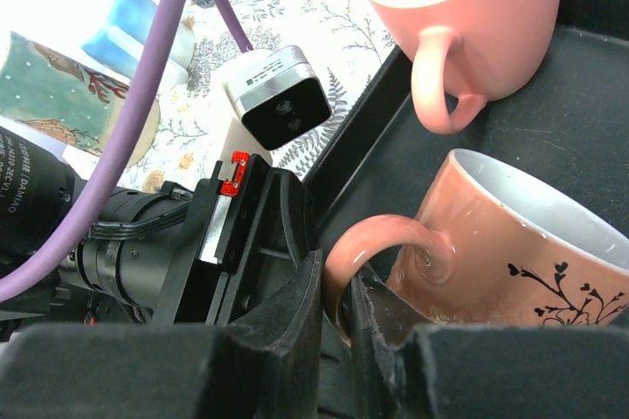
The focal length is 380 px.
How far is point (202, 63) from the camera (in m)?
0.411
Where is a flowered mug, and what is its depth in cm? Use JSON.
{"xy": [27, 83], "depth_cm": 33.0}
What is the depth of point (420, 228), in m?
0.123
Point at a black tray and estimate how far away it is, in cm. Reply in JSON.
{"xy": [597, 128], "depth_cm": 19.4}
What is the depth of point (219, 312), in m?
0.154
